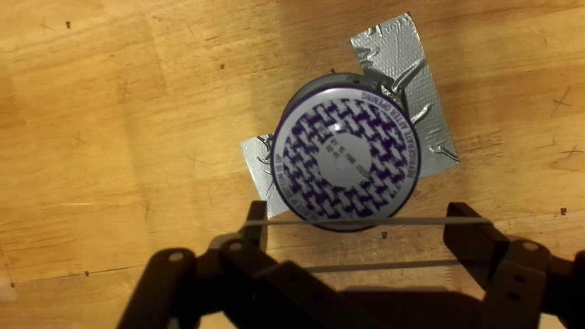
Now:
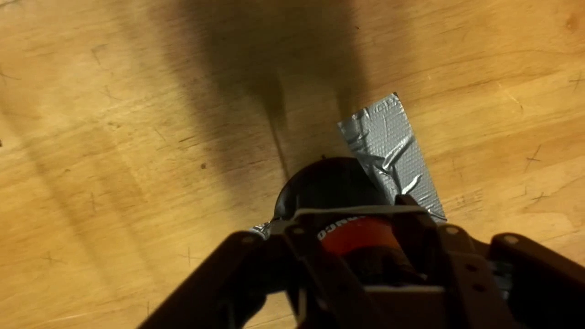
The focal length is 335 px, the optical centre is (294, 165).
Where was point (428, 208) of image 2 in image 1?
[439, 144]
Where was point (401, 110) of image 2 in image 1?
[414, 31]
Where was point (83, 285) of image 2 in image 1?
[98, 172]
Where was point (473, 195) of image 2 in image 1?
[490, 137]
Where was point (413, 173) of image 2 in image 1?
[423, 101]
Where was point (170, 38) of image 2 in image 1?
out of view
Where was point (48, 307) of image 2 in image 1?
[64, 189]
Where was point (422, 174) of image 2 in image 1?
[433, 104]
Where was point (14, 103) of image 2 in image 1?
out of view
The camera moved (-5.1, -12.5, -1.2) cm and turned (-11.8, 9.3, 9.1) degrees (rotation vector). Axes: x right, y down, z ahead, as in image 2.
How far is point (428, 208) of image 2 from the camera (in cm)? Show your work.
Match in image 1: (439, 144)
Lens distortion: small
Corrected for the turn = (439, 144) rotated by (11.8, -9.3, -9.1) degrees = (372, 58)
Parallax in y = 58 − 208 = -150 px
Pixels from centre = 58 − 165 = -107 px
Depth = (focal length × move down − pixels from centre × move ahead) / parallax = (335 × (-12.5) − (-107) × (-1.2)) / (-150) = (-4187.5 − 128.4) / (-150) = -4315.9 / (-150) = 28.8 cm
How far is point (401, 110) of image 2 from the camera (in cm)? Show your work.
Match in image 1: (414, 31)
Lens distortion: small
Corrected for the turn = (414, 31) rotated by (11.8, -9.3, -9.1) degrees = (336, -65)
Parallax in y = -65 − 110 = -175 px
Pixels from centre = -65 − 165 = -230 px
Depth = (focal length × move down − pixels from centre × move ahead) / parallax = (335 × (-12.5) − (-230) × (-1.2)) / (-175) = (-4187.5 − 276) / (-175) = -4463.5 / (-175) = 25.5 cm
